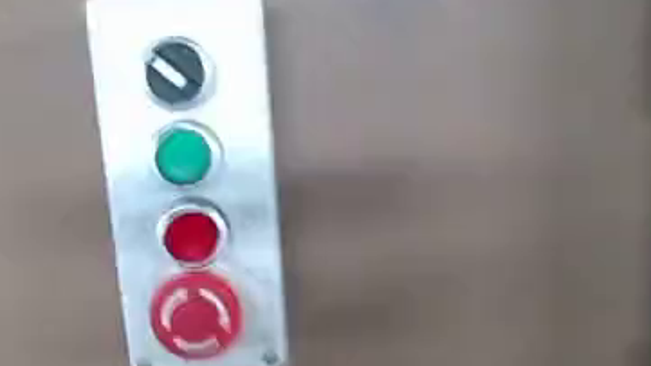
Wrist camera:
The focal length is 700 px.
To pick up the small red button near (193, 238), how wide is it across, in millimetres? Approximately 23 millimetres.
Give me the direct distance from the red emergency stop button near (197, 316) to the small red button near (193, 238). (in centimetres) Approximately 3.2 centimetres.
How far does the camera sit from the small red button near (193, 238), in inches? Approximately 11.4 inches.
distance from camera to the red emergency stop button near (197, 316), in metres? Approximately 0.290 metres.
